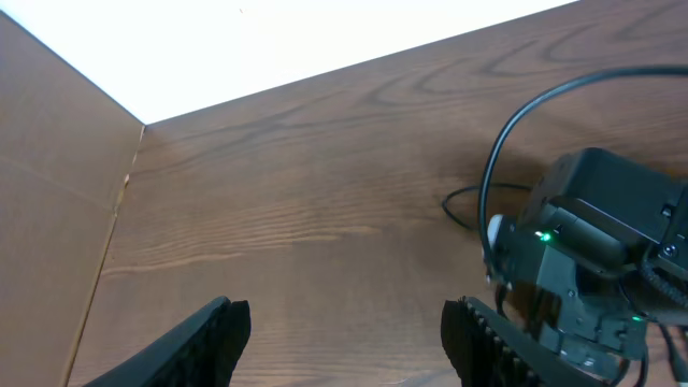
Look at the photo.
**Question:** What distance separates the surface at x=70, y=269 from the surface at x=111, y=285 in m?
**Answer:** 0.068 m

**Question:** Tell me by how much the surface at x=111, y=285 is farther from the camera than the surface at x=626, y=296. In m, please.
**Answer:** 0.380 m

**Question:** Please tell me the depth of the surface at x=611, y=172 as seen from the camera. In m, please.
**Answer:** 0.185 m

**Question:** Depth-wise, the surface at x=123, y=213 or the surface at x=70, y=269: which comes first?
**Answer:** the surface at x=70, y=269

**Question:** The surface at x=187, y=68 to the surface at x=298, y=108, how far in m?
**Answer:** 0.227 m

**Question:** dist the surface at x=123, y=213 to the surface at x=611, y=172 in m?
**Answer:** 0.767 m

